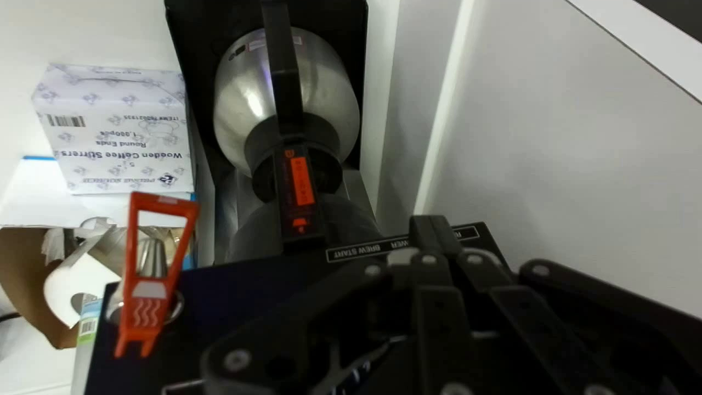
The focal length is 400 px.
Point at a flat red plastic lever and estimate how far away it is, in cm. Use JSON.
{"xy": [145, 312], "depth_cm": 15.7}
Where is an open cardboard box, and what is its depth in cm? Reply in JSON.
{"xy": [33, 296], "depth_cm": 61.9}
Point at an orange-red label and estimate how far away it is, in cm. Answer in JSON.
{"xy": [301, 181], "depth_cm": 25.8}
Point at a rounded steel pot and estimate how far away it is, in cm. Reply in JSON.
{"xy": [238, 99], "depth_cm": 42.4}
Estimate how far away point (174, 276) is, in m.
0.167
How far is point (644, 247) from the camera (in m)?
0.217
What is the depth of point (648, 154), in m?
0.204
